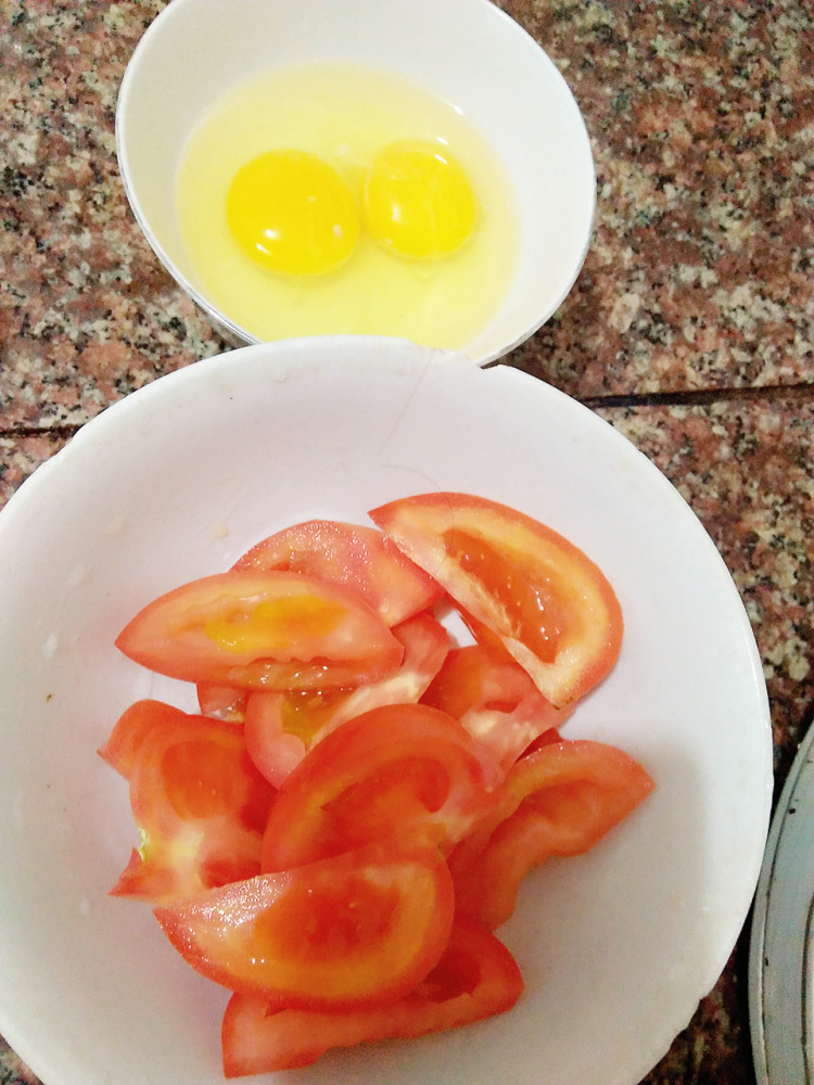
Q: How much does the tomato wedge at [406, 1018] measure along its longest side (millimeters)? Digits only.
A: 64
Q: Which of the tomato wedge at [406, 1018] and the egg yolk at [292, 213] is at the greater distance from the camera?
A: egg yolk
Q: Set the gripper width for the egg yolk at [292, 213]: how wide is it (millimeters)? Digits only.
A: 37
